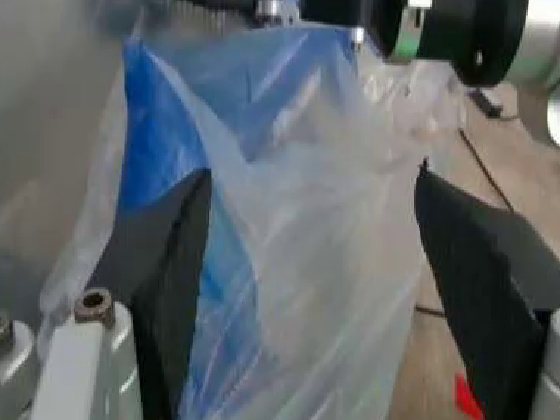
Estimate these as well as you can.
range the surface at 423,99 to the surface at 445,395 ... 56 centimeters
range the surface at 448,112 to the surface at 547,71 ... 96 centimeters
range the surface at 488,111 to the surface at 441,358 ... 82 centimeters
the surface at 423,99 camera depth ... 109 centimeters
